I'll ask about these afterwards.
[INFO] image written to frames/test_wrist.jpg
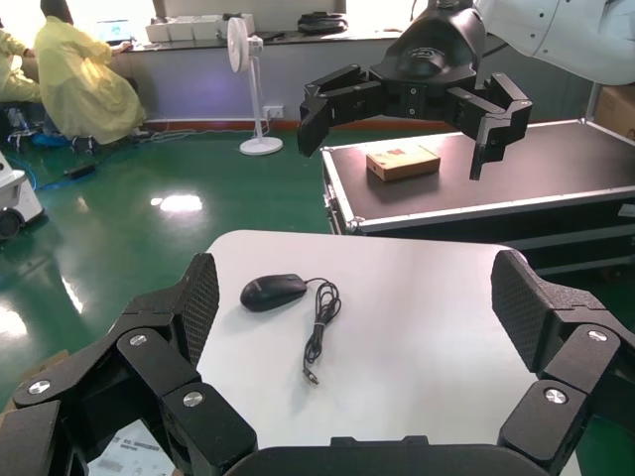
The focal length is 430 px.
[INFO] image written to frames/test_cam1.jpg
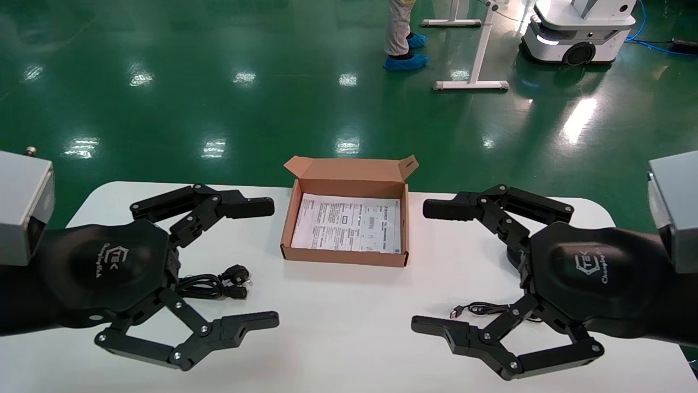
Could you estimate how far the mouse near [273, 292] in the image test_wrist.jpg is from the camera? 2.3ft
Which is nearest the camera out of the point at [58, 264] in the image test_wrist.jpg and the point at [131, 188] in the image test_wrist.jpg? the point at [58, 264] in the image test_wrist.jpg
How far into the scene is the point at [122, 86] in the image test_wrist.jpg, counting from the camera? 11.6ft
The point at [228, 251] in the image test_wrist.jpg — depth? 2.7ft
